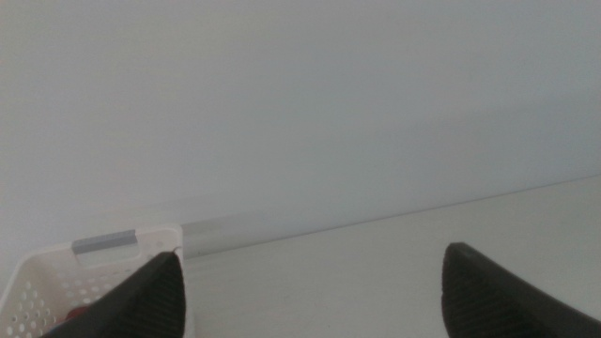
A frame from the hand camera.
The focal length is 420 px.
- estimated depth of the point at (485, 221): 0.696 meters
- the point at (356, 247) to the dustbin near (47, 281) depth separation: 0.161 meters
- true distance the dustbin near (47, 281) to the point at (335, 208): 0.406 meters
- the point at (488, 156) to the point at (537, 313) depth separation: 0.613 meters
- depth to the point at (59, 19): 0.455 meters
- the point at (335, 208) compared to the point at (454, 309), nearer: the point at (454, 309)
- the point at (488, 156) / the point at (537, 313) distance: 0.668 meters
